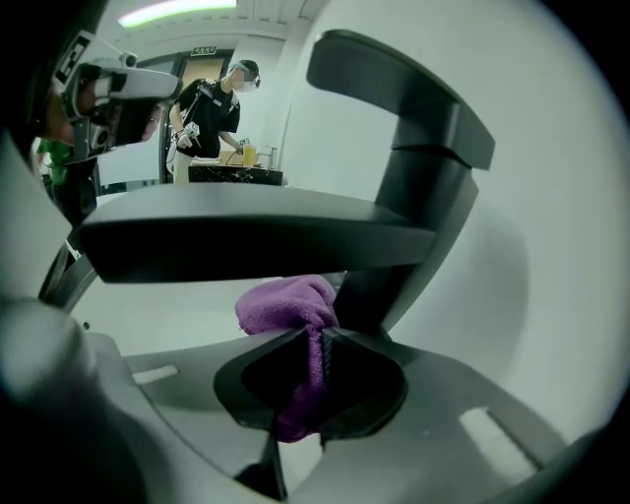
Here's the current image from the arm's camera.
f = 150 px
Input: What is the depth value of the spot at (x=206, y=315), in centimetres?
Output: The spot at (x=206, y=315) sits about 24.0 cm away.
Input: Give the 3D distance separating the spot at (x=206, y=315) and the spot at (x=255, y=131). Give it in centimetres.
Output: roughly 196.5 cm
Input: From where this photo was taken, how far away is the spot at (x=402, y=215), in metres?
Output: I'd say 0.061 m.
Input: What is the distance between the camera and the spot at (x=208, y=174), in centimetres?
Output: I'd estimate 59.5 cm.
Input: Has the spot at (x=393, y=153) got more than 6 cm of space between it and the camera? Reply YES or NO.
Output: YES.
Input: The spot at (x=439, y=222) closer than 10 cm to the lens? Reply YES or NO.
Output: YES.
